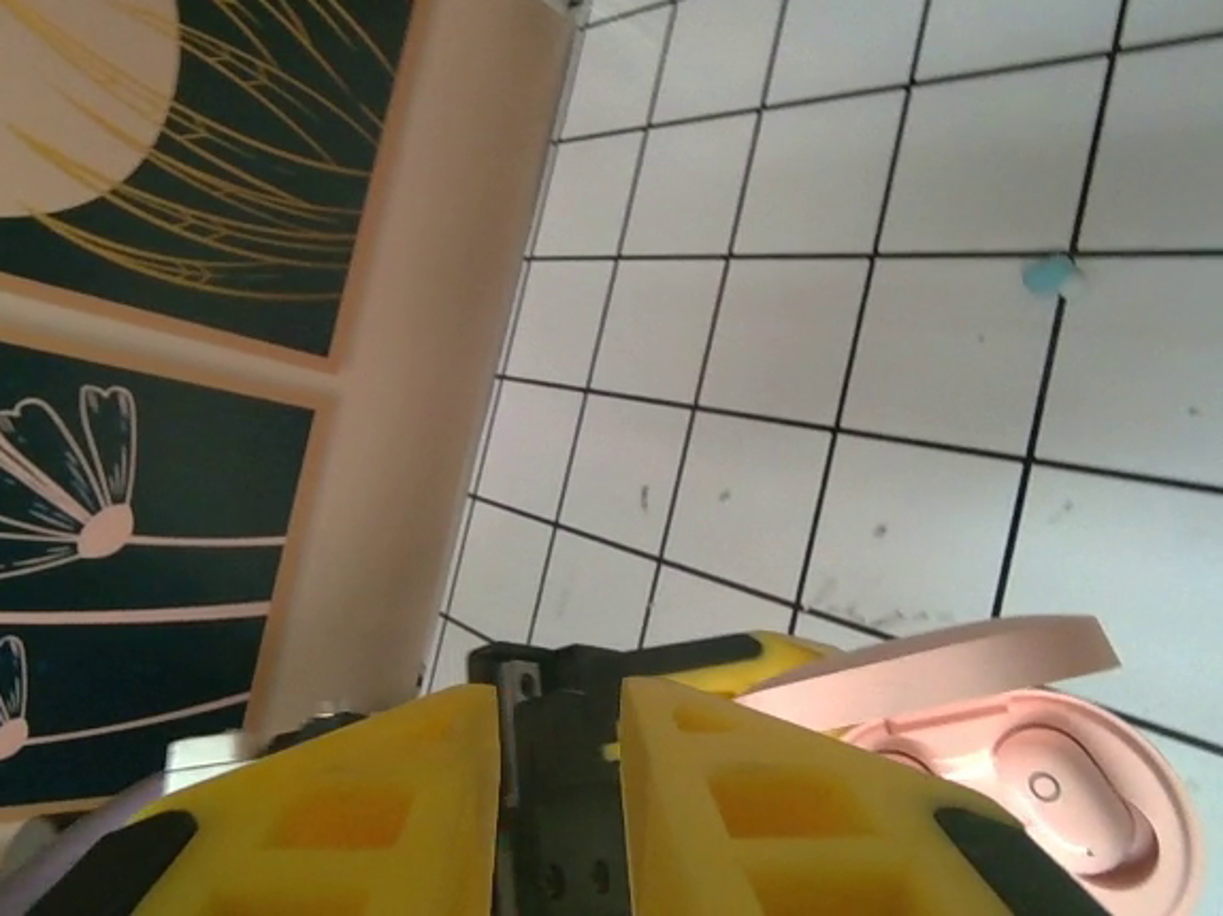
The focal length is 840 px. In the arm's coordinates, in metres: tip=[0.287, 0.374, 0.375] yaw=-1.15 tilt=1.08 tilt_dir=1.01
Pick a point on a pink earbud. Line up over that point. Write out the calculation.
Pink earbud: at (1055, 787)
Spot straight below the gripper: (831, 721)
Error right in the image ~ 0.020 m
Error up in the image ~ -0.010 m
Image right, in the arm's axes = (cos(yaw), sin(yaw)) = (cos(-1.15), sin(-1.15)) = (0.408, -0.913)
Image up, in the arm's axes = (-sin(yaw), cos(yaw)) = (0.913, 0.408)
Move = error right * image right + error up * image up = 0.020 * (0.408, -0.913) + (-0.010) * (0.913, 0.408) = (-0.001, -0.022) m
Goal = tip + move = (0.287, 0.374) + (-0.001, -0.022) = (0.286, 0.352) m
Distance to move = sqrt((-0.001)**2 + (-0.022)**2) = 0.022 m
Lined up already (within 0.02 m)? 0.022 >= 0.02, so no
